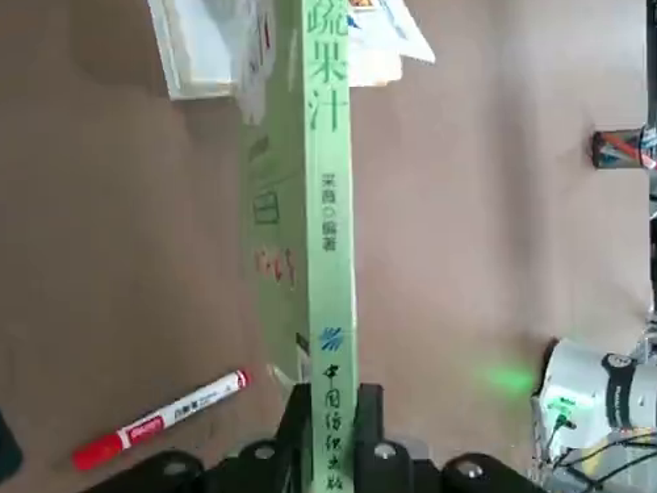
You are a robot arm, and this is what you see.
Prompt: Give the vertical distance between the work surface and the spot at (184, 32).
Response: about 41 mm

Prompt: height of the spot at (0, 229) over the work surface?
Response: about 0 mm

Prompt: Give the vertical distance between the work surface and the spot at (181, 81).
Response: about 24 mm

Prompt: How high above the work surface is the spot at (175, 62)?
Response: about 17 mm

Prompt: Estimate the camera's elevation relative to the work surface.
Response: about 390 mm

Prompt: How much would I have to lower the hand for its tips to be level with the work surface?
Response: about 280 mm

